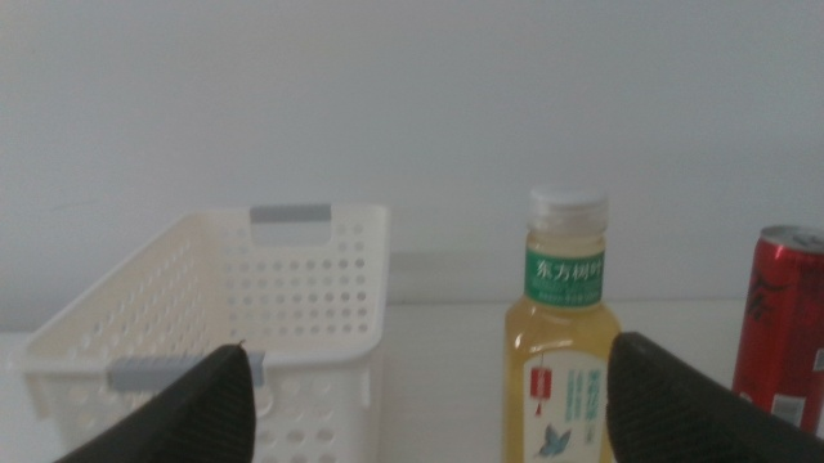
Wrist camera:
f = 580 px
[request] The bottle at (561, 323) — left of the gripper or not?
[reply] No
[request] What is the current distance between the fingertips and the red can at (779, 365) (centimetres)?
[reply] 31.7 centimetres
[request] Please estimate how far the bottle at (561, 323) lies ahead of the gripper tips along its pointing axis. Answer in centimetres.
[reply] 16.8 centimetres
